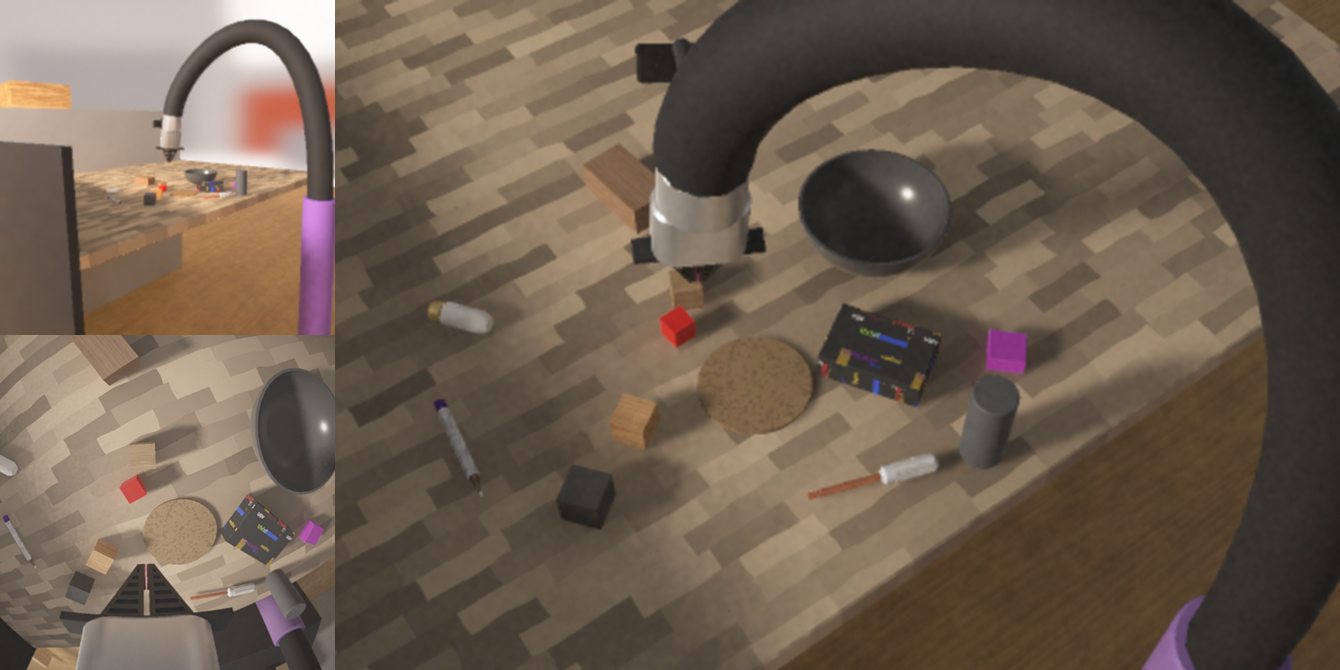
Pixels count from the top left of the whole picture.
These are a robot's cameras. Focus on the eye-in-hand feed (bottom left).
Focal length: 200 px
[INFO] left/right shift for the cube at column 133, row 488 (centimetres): left by 1.2
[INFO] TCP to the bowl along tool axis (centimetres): 11.0
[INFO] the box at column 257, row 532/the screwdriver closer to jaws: box
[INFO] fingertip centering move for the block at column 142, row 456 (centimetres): left by 0.2; up by 5.5
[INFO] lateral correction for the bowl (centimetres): right by 19.5
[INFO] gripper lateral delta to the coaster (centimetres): right by 4.5
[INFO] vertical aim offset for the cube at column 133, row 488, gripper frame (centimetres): up by 1.9
